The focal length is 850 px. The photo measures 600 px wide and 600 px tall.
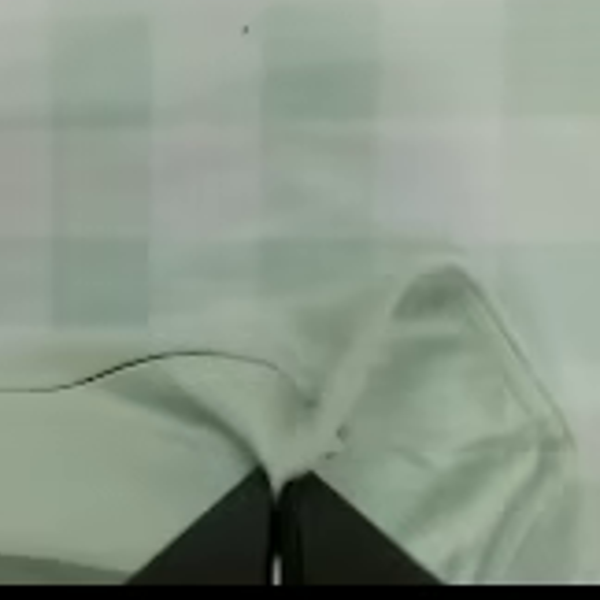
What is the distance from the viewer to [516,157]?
10.92 inches

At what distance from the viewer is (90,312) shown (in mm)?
312

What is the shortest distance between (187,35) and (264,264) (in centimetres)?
8.4

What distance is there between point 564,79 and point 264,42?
3.88 inches

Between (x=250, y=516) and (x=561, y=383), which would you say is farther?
(x=561, y=383)

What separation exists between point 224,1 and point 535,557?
0.697ft

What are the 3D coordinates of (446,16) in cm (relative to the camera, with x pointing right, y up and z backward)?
(4.7, 9.2, -27.8)

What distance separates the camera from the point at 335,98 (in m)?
0.287

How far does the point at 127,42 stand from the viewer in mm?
300

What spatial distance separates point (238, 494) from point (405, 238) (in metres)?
0.139

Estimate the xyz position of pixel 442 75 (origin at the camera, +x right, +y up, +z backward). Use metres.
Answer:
(0.046, 0.073, -0.280)

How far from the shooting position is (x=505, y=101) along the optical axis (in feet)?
0.908

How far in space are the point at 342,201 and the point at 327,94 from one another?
36 millimetres

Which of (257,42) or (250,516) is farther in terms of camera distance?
(257,42)

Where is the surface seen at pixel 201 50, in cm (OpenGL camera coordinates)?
(-3.4, 8.7, -29.5)

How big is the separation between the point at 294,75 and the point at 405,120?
41 millimetres

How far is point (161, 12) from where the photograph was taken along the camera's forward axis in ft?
0.976

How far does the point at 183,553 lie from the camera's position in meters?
0.140

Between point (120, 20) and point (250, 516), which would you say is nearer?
point (250, 516)

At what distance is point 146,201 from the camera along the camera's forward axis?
30.3cm

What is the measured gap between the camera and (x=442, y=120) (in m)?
0.281
